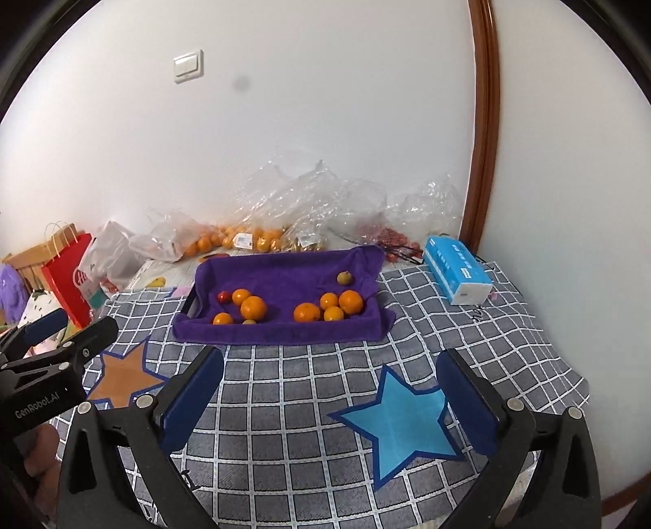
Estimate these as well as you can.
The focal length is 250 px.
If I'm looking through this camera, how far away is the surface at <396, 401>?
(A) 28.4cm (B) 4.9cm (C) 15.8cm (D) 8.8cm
(A)
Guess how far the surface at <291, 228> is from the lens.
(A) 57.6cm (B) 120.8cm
(A)
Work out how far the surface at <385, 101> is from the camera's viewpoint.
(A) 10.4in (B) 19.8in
(B)
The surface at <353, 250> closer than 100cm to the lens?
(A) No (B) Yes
(B)
